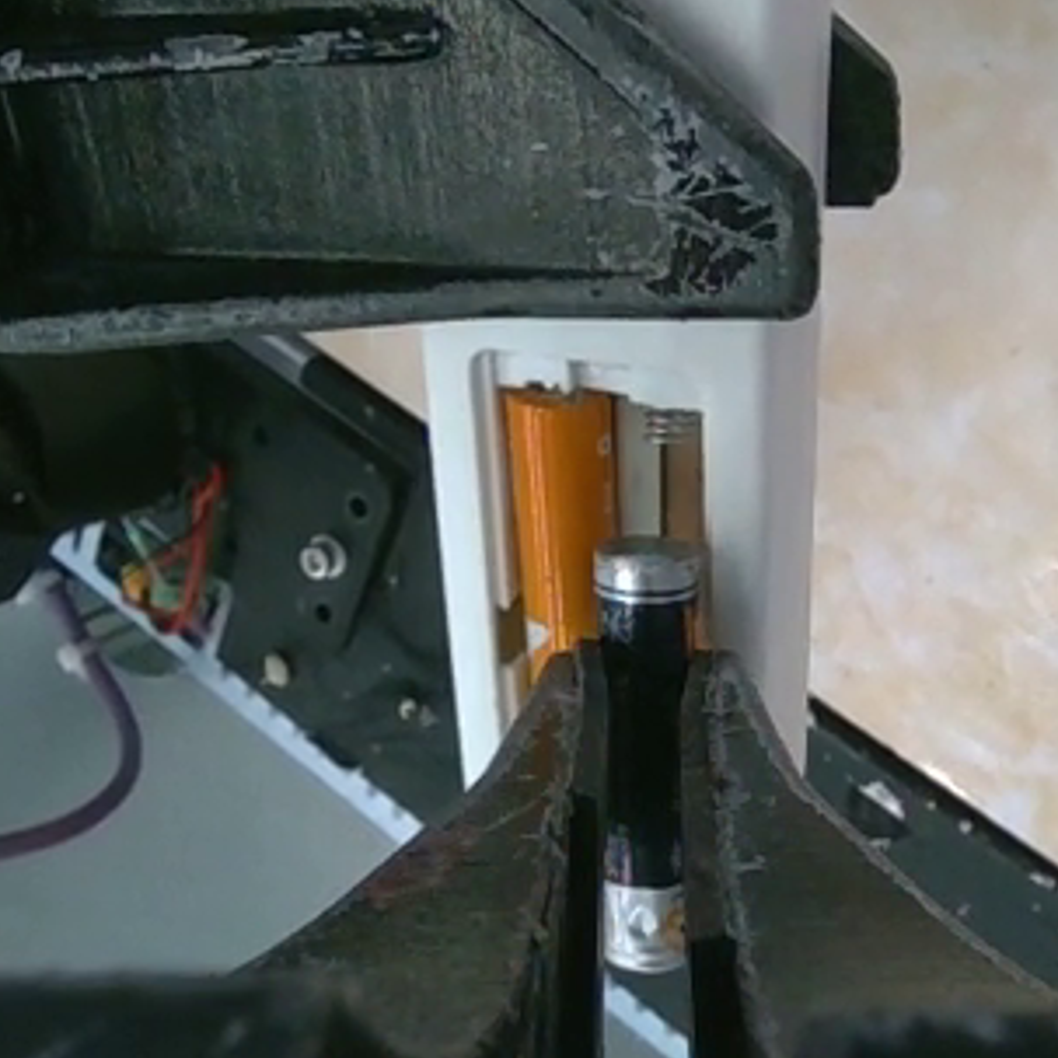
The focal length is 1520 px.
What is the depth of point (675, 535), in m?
0.148
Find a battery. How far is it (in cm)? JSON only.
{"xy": [647, 574], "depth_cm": 13.9}
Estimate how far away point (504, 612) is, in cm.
15.7
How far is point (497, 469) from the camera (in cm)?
14.9
